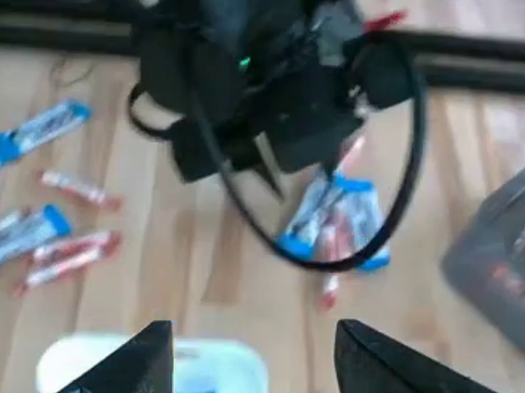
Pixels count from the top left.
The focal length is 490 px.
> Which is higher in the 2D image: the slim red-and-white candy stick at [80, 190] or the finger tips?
the slim red-and-white candy stick at [80, 190]
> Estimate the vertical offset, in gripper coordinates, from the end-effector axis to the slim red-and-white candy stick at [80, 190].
37 millimeters down
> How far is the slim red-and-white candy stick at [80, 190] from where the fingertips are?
362 millimeters
